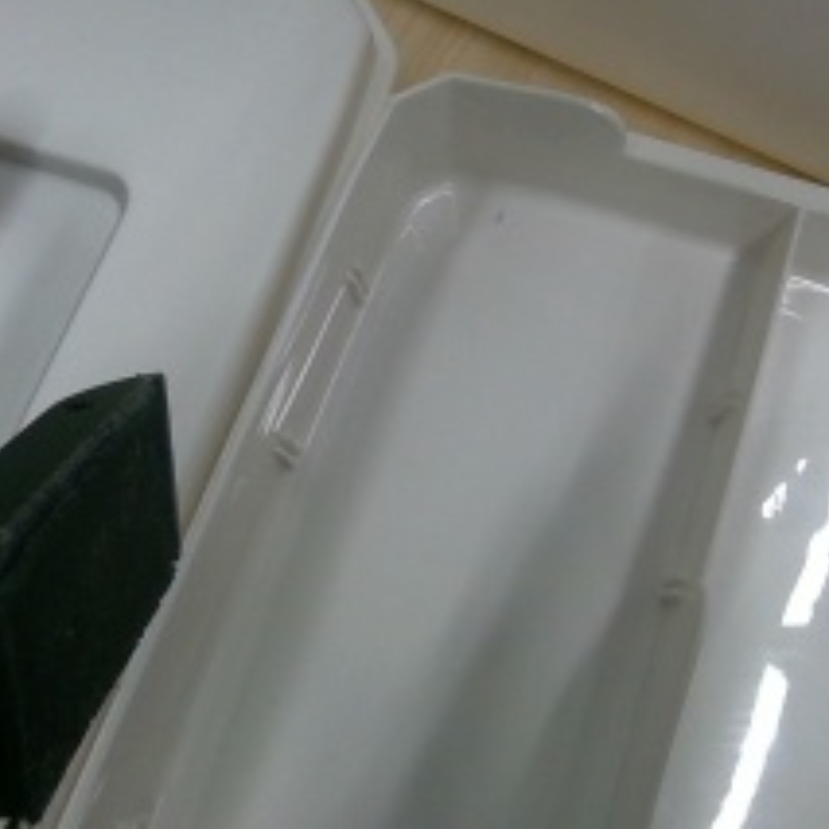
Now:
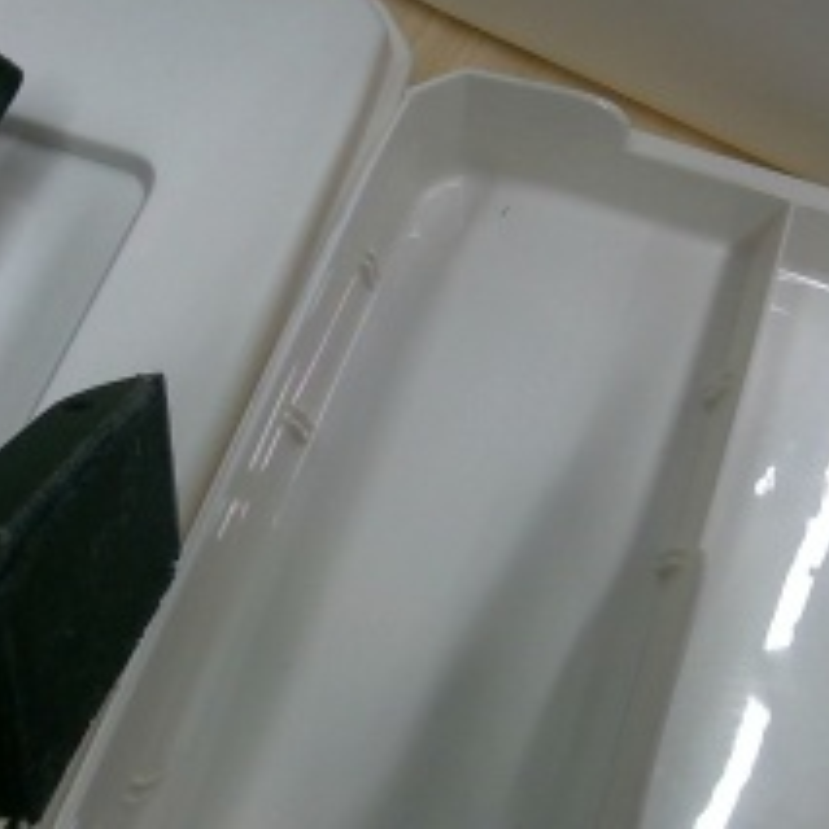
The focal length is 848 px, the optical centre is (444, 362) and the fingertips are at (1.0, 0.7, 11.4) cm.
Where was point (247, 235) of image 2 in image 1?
[226, 252]
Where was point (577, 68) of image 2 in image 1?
[576, 64]
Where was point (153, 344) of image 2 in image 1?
[133, 366]
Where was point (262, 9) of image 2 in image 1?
[238, 13]
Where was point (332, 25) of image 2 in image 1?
[312, 28]
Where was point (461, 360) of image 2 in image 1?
[455, 374]
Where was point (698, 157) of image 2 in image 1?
[701, 161]
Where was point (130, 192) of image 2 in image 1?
[104, 209]
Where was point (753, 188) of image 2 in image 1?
[759, 193]
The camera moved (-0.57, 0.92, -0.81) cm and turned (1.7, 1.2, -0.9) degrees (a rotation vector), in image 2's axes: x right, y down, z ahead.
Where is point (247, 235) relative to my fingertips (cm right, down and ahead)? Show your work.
In image 1: (226, 252)
Lens distortion: small
Without the rotation = (226, 252) rotated by (-1.7, -1.2, 0.9) degrees = (209, 273)
Shift in x = 209 − 247 = -38 px
Pixels from centre = 209 − 444 = -235 px
Depth = (focal length × move right − pixels from centre × move ahead) / shift = (848 × (-0.57) − (-235) × (-0.81)) / (-38) = (-483.36 − 190.35) / (-38) = -673.71 / (-38) = 17.7 cm
Right of the camera = (x − centre x) × depth / focal length = (247 − 444) × 17.7 / 848 = -4.1 cm
Down from the camera = (y − centre y) × depth / focal length = (235 − 362) × 17.7 / 848 = -2.7 cm
From the fingertips = (right, down, depth) − fingertips = (-4.1, -2.7, 17.7) − (1.0, 0.7, 11.4) = (-5.1, -3.4, 6.3) cm
Would the fingertips close on that exact spot? no
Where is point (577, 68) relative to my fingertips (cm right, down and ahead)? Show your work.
In image 1: (576, 64)
Lens distortion: small
Without the rotation = (576, 64) rotated by (-1.7, -1.2, 0.9) degrees = (561, 95)
Shift in y = 95 − 68 = 27 px
Pixels from centre = 95 − 362 = -267 px
Depth = (focal length × move down − pixels from centre × move ahead) / shift = (848 × 0.92 − (-267) × (-0.81)) / 27 = (780.16 − 216.27) / 27 = 563.89 / 27 = 20.9 cm
Right of the camera = (x − centre x) × depth / focal length = (577 − 444) × 20.9 / 848 = 3.3 cm
Down from the camera = (y − centre y) × depth / focal length = (68 − 362) × 20.9 / 848 = -7.2 cm
From the fingertips = (right, down, depth) − fingertips = (3.3, -7.2, 20.9) − (1.0, 0.7, 11.4) = (2.3, -7.9, 9.5) cm
Would the fingertips close on that exact spot? no
